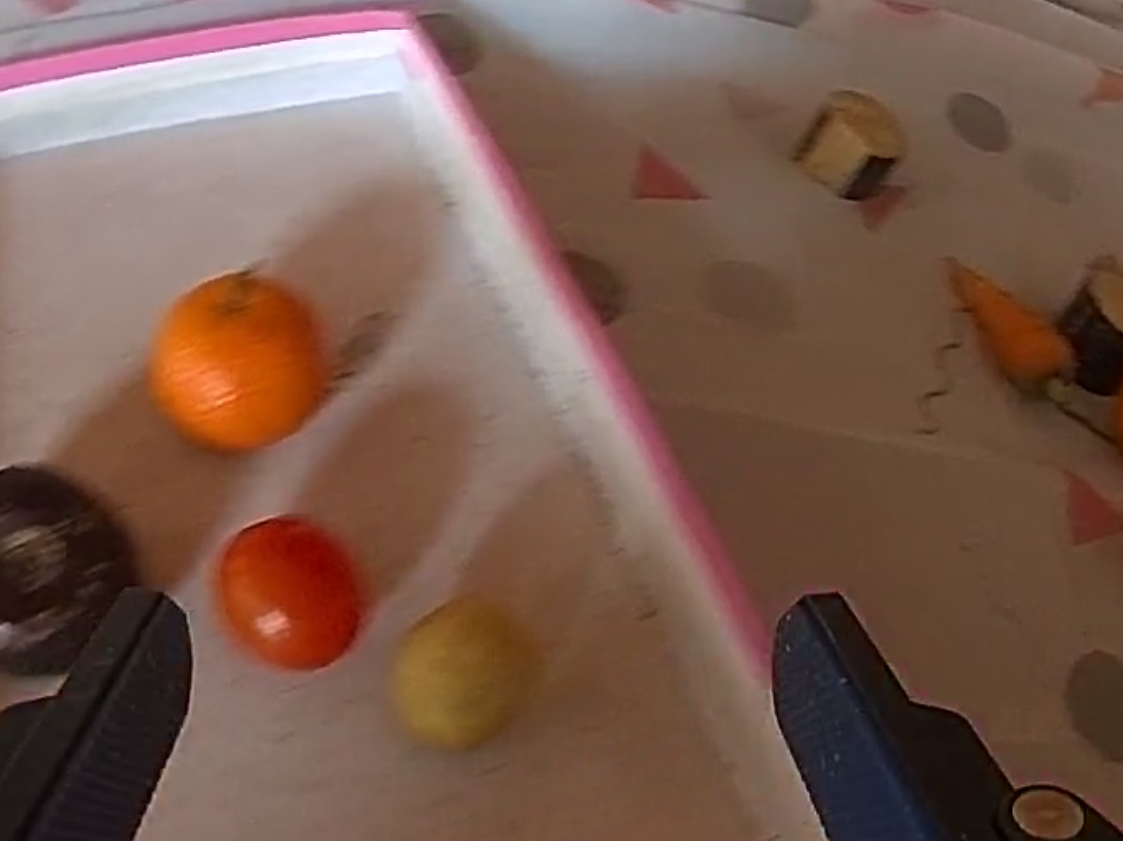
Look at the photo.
Which of the dark brown fruit near (x=33, y=566) or the red tomato near (x=289, y=581) would come nearer the other if slid leftward in the camera's view?
the red tomato
To tow the red tomato near (x=289, y=581) closer to the centre of the photo, which side of it should the rope be tied to, right or left?
right
